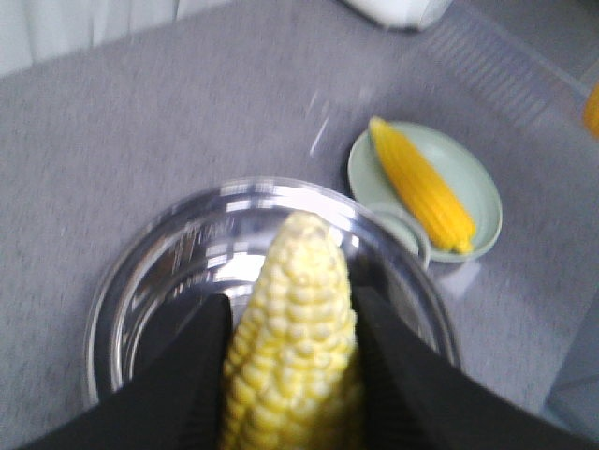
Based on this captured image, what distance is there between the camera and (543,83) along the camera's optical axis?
81.1 centimetres

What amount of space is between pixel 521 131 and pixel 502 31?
27.4 cm

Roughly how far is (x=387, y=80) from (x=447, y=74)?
122 mm

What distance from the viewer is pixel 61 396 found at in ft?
1.142

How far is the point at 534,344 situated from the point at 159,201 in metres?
0.421

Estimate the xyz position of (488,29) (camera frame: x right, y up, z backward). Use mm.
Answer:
(367, 319, -865)

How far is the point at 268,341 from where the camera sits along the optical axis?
0.089 m

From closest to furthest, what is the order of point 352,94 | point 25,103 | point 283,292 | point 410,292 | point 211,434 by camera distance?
point 211,434 → point 283,292 → point 410,292 → point 25,103 → point 352,94

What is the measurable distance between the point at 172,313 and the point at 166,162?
190 mm

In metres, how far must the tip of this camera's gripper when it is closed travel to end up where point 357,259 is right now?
0.253

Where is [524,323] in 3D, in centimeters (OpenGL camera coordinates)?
(25.6, -13.3, -50.9)

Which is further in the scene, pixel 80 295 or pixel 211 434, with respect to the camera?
pixel 80 295

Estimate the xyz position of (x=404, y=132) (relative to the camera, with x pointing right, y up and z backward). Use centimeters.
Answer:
(14.8, 8.9, -59.5)

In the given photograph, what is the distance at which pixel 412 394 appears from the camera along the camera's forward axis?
0.070 metres

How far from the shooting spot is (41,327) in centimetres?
36.9

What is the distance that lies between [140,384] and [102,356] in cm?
20.3

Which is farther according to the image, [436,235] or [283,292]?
[436,235]

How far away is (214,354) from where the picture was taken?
88 millimetres

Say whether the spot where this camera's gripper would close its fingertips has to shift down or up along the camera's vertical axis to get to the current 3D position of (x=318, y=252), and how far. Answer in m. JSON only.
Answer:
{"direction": "up", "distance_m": 0.020}

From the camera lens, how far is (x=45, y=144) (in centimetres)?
46.0

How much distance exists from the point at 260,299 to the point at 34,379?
334 mm

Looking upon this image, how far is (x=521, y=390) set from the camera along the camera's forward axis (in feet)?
1.521

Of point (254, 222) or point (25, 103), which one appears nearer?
point (254, 222)

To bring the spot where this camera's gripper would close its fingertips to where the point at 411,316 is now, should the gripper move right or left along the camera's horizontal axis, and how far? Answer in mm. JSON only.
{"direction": "right", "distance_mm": 89}

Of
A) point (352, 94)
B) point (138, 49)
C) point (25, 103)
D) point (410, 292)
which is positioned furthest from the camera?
point (352, 94)

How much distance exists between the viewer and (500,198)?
611 millimetres

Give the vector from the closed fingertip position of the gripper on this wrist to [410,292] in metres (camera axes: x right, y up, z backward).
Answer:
(0.089, -0.037, -0.223)
